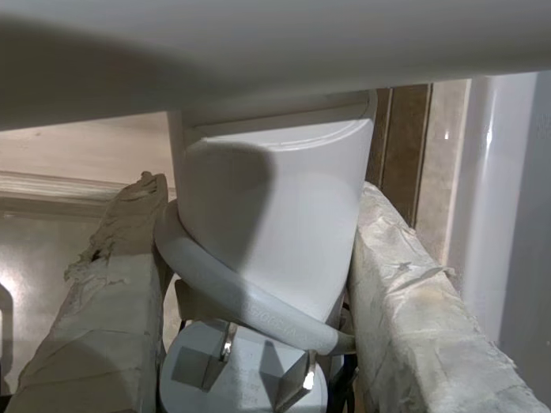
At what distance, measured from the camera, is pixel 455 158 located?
54.0 cm

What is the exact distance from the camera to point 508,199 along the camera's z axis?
548 mm

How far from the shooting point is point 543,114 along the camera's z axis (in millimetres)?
547

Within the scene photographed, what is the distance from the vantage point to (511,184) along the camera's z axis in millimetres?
546

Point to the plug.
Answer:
(243, 395)

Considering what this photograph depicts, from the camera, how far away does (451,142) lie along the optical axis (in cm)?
53.8

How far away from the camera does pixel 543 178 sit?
1.829ft
